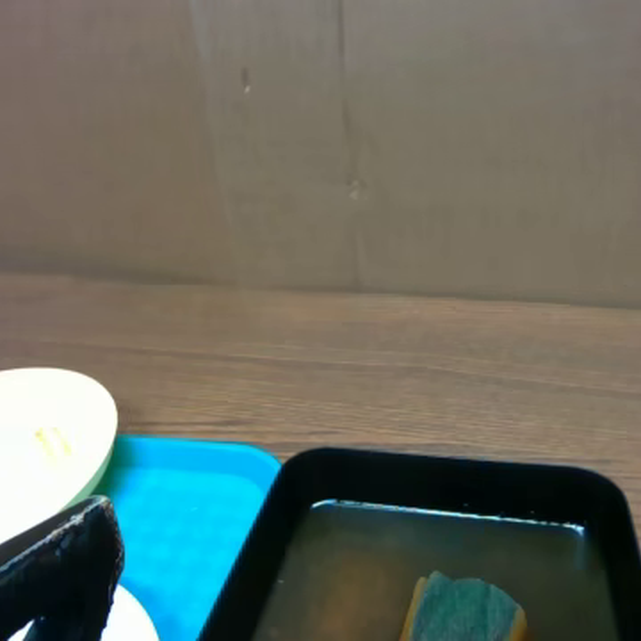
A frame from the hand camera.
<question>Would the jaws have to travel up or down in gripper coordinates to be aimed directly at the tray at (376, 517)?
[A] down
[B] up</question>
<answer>A</answer>
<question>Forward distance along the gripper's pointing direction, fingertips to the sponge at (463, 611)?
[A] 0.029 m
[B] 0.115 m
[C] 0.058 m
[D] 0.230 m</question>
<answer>B</answer>
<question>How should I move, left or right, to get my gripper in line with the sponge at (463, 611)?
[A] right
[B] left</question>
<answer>A</answer>
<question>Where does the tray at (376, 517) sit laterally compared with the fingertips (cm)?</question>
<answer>1.1 cm left</answer>
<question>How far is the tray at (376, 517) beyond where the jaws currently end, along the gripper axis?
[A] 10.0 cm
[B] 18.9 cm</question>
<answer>B</answer>
